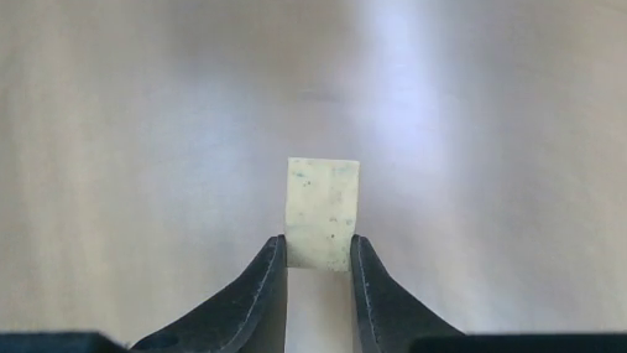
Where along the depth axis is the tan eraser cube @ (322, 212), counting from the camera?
149 mm
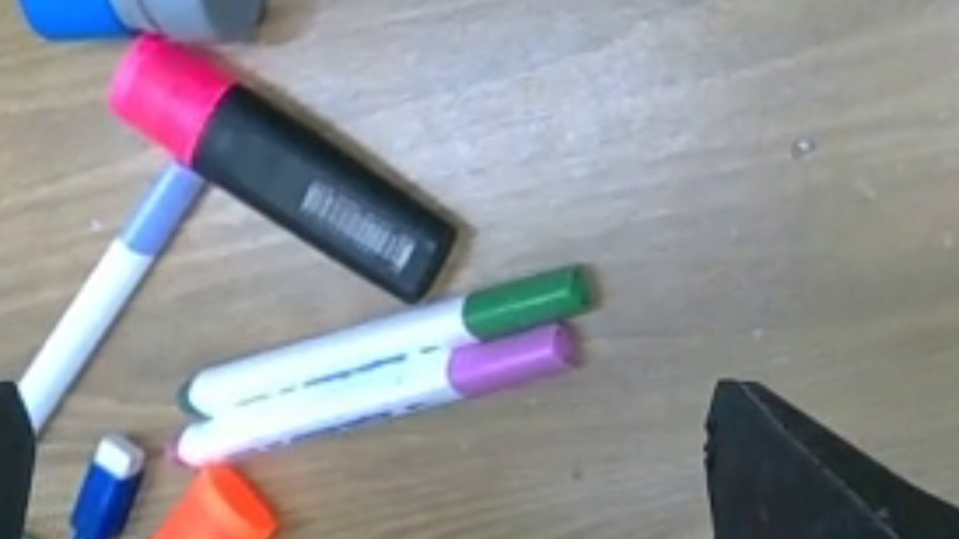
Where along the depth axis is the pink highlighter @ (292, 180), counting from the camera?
361 mm
